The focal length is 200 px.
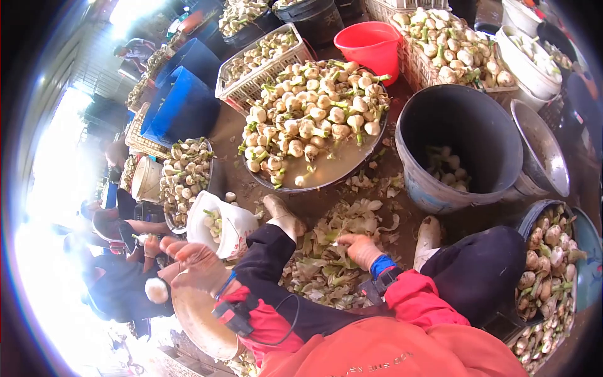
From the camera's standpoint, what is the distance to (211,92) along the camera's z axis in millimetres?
1187

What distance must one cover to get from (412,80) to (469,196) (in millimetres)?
677

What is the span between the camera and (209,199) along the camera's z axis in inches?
28.87

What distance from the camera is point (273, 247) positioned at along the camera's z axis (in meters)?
0.545

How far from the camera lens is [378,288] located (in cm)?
37.9

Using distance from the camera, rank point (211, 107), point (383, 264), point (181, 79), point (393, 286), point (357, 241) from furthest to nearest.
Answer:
point (211, 107) → point (181, 79) → point (357, 241) → point (383, 264) → point (393, 286)

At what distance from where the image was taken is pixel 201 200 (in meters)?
0.725

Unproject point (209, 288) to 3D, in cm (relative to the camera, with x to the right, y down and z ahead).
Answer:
(-19.7, 16.9, 27.8)

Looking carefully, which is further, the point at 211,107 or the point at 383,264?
the point at 211,107

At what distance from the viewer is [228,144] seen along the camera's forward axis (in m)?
1.123

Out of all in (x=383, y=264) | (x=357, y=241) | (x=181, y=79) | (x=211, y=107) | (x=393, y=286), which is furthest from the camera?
(x=211, y=107)

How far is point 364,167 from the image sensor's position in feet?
2.418

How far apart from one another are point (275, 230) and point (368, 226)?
1.037 ft

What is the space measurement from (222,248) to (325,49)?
1.238m

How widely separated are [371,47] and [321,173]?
0.512 m

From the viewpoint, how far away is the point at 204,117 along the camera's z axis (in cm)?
114.3

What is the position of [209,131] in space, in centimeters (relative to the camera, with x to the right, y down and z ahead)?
(-80.6, -45.5, 120.5)

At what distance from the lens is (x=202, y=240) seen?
2.415 feet

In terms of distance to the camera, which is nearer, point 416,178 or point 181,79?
point 416,178

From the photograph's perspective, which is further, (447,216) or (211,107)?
(211,107)

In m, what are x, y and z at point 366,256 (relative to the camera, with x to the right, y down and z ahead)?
(0.107, 0.141, 0.419)

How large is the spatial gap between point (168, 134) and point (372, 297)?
145.3 cm

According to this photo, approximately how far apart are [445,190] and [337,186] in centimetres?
48.1
